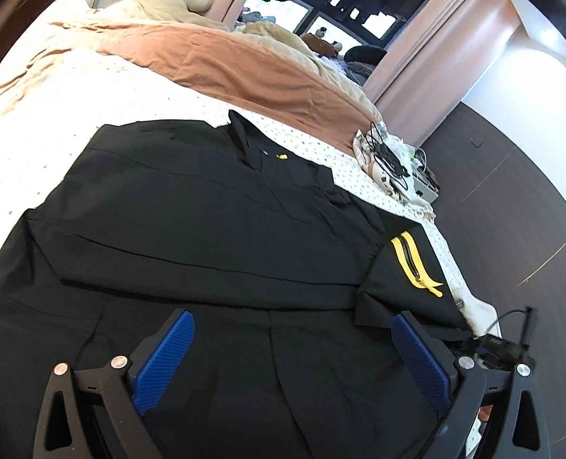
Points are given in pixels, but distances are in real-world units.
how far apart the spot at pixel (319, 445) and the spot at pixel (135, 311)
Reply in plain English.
My estimate is 16.7 cm.
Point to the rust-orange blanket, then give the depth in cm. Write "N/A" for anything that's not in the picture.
(253, 77), 53.6 cm
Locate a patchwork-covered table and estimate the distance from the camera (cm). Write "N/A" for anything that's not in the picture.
N/A
